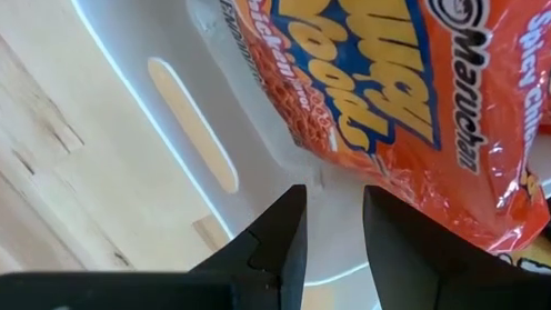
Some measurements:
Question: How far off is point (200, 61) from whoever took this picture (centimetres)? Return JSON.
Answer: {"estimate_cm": 18.6}

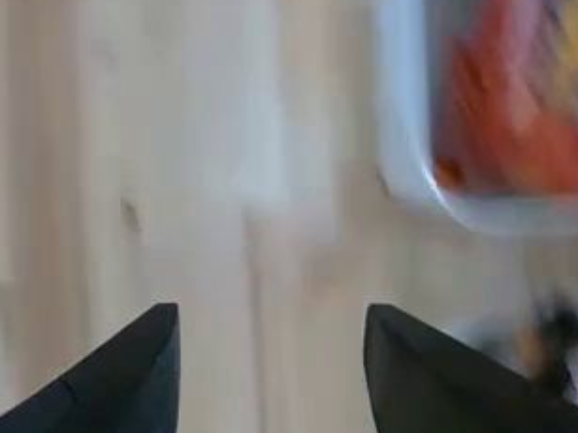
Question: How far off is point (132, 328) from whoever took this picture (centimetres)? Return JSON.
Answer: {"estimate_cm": 9.1}

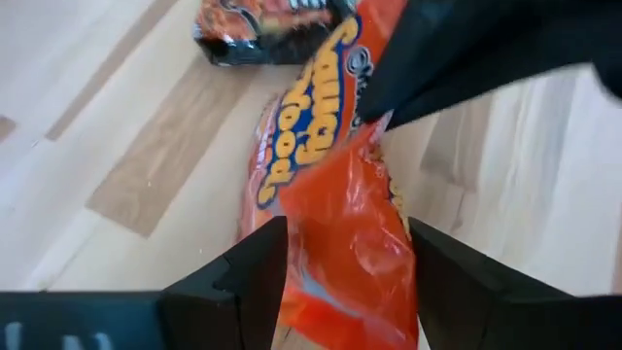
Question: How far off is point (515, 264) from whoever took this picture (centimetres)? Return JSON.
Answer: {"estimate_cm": 19.2}

